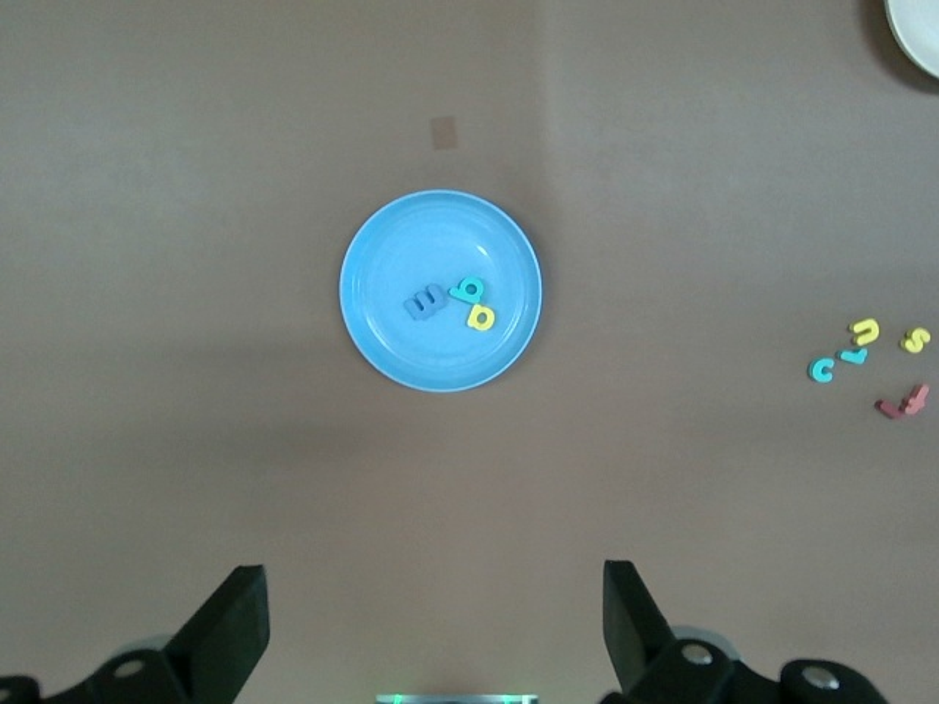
- Please state the horizontal and vertical adjustment that aligns the gripper's axis with the blue plate at (418, 253). A rough figure will do. Use a full sentence.
- The end effector points straight at the blue plate at (418, 253) after shifting 0.05 metres to the left and 0.13 metres up.
- Looking at this photo, what's the depth of the blue plate at (418, 253)? A rough figure will do. Use a full sentence.
- Along the camera's viewing axis, the blue plate at (418, 253) is 0.57 metres out.
